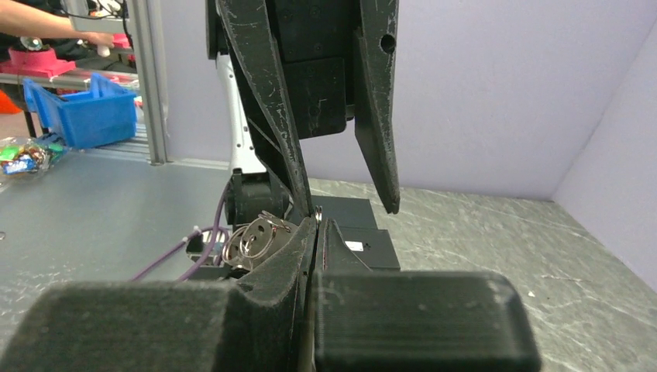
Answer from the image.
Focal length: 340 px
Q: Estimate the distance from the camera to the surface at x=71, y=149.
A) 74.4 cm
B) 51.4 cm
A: A
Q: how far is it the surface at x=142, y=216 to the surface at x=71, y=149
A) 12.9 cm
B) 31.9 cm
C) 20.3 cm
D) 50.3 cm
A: B
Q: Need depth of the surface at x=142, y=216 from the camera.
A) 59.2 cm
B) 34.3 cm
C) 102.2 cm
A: A
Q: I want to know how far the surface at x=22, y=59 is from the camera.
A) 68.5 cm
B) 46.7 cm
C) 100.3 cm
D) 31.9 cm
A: C
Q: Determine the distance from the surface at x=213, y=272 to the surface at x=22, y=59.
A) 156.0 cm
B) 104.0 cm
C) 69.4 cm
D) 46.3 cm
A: B
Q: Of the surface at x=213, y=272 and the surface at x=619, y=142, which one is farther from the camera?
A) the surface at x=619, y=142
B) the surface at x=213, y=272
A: A
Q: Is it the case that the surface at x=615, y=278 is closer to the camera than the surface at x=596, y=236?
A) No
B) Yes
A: B
